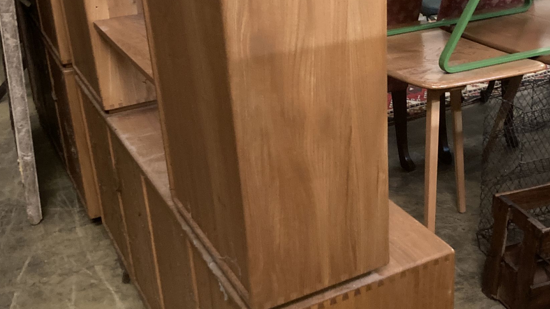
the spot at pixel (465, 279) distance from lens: 3.46 metres.
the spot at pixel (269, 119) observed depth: 2.14 metres.
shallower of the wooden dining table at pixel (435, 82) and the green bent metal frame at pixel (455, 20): The wooden dining table.
